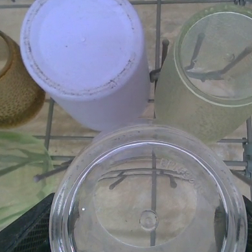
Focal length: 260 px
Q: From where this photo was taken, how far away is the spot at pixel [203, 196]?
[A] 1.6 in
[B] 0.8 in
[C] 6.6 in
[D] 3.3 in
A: D
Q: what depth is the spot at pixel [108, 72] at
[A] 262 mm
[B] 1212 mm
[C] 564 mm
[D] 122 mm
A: D
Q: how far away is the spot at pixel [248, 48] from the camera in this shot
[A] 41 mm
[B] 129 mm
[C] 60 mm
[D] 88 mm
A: B
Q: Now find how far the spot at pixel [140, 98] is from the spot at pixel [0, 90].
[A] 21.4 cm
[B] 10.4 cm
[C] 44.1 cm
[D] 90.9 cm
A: B
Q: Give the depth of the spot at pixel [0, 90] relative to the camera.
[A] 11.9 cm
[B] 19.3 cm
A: B
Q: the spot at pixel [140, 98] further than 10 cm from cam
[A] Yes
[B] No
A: A
